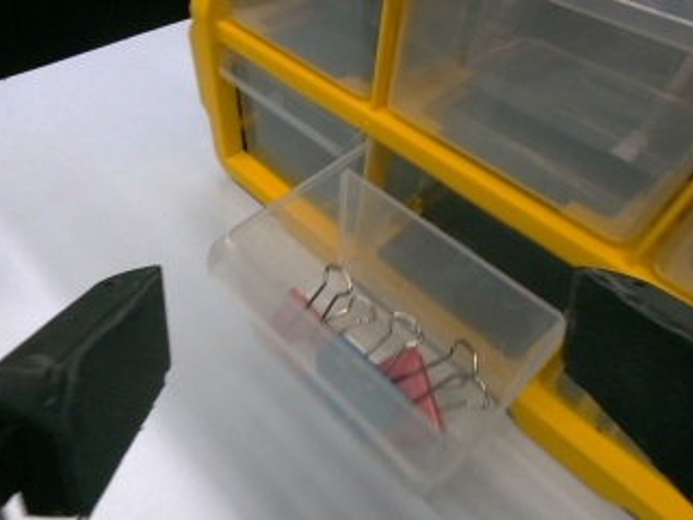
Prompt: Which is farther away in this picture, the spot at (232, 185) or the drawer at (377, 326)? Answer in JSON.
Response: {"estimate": "spot at (232, 185)"}

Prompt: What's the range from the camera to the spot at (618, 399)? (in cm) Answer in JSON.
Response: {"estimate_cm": 8.4}

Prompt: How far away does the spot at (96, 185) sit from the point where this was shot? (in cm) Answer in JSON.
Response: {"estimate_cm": 34.4}

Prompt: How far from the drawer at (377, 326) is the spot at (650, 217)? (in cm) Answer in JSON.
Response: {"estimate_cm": 15.5}

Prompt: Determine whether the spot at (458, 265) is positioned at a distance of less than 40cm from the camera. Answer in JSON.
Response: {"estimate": true}

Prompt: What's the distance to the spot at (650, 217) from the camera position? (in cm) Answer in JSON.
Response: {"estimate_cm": 15.5}

